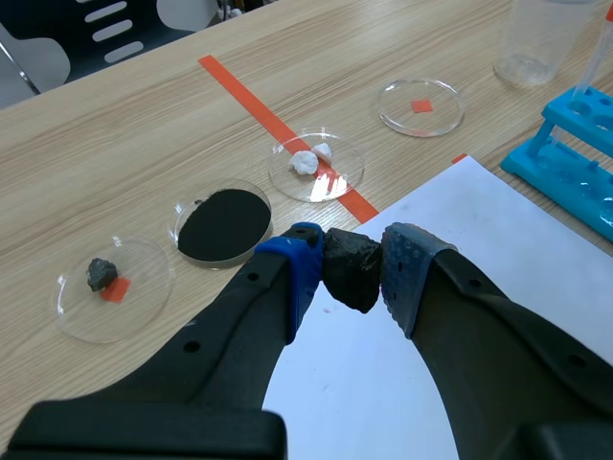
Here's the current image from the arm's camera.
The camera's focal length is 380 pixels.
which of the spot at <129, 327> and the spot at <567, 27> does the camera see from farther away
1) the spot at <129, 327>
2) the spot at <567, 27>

2) the spot at <567, 27>

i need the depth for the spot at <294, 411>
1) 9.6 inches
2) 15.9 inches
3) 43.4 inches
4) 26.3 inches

1) 9.6 inches

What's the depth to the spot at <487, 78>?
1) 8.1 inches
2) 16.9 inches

2) 16.9 inches

